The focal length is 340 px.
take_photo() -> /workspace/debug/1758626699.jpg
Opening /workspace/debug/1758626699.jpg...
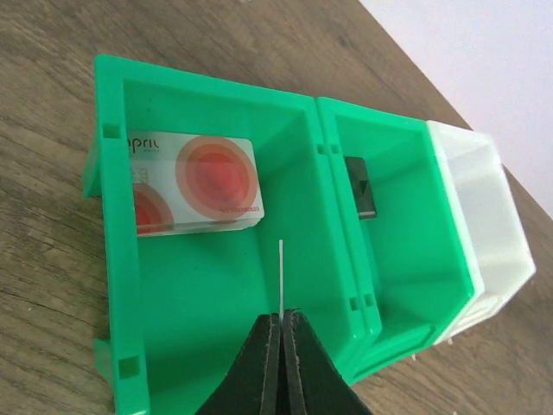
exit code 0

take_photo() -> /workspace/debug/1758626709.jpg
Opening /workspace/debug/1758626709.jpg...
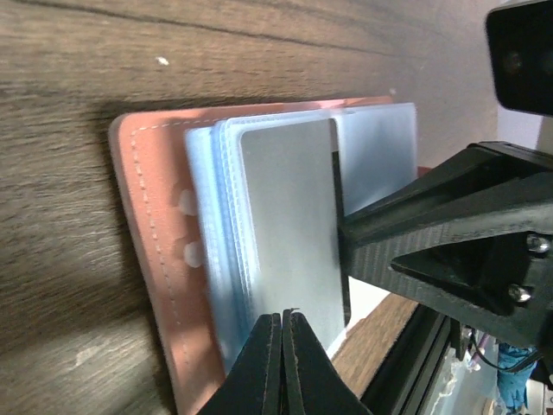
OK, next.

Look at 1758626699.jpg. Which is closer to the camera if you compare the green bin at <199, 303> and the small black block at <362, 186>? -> the green bin
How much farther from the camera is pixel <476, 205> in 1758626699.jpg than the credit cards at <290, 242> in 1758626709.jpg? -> 244 millimetres
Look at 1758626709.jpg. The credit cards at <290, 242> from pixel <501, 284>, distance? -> approximately 87 millimetres
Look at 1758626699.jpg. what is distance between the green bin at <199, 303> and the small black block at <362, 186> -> approximately 169 millimetres
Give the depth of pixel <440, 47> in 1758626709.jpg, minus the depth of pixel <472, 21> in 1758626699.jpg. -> -129 millimetres
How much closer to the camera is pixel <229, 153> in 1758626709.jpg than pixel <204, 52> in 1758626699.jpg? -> 186 millimetres
